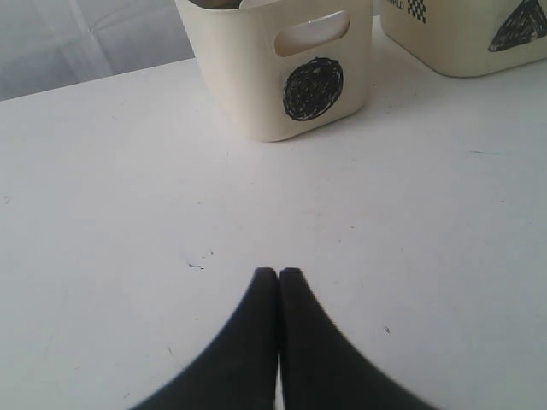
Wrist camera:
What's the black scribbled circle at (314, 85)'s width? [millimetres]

68 mm

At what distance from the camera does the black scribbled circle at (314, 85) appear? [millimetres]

429 mm

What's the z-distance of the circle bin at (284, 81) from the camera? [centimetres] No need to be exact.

41 cm

